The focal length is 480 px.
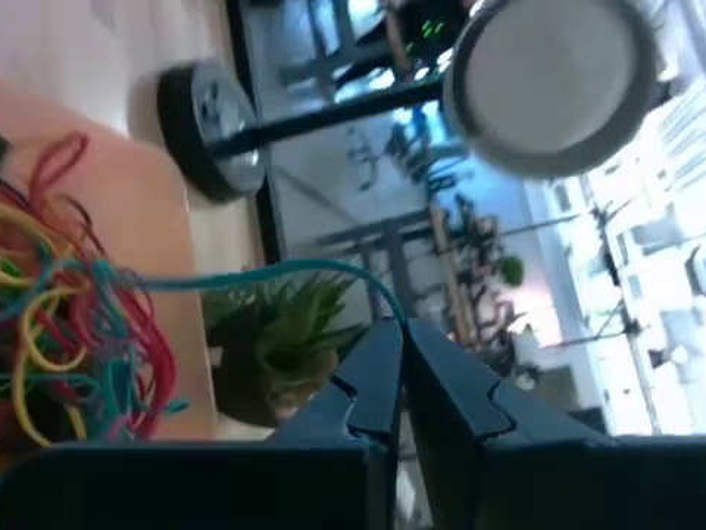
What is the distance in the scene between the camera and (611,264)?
3.886 meters

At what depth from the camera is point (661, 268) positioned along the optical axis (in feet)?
12.359

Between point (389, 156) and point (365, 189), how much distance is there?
0.370m

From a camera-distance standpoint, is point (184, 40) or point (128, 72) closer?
point (128, 72)

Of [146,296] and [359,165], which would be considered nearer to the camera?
[146,296]

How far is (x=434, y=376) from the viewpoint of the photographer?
8.0 cm

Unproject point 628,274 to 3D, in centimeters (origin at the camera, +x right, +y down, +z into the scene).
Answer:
(227.2, 7.8, 386.1)

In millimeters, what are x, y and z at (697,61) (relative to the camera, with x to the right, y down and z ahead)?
(2351, -1388, 3154)

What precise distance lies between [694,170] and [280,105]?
297.5cm

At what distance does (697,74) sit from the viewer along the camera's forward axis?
3174 millimetres

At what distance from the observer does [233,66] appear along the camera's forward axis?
0.538 meters

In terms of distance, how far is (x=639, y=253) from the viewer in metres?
3.852

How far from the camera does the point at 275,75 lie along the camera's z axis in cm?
314.7

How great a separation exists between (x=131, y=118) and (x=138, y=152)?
122 mm

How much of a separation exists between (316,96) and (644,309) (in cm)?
315.4

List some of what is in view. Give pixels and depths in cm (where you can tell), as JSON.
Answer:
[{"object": "bin", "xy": [121, 283], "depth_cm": 23.3}, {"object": "teal rubber band", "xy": [265, 274]}]

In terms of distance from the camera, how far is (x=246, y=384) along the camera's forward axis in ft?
1.069

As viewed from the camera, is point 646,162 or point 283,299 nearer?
point 283,299
